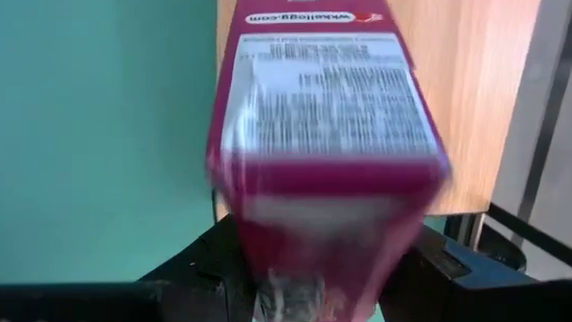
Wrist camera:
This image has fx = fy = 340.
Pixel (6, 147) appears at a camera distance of 20.4 centimeters.
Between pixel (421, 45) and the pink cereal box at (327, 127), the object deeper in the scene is pixel (421, 45).
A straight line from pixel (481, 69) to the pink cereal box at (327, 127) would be 20.3 centimeters long.
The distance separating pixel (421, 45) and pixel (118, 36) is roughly 18.2 centimeters.
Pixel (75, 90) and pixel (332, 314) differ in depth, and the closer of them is pixel (332, 314).
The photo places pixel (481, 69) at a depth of 21.5 centimeters.
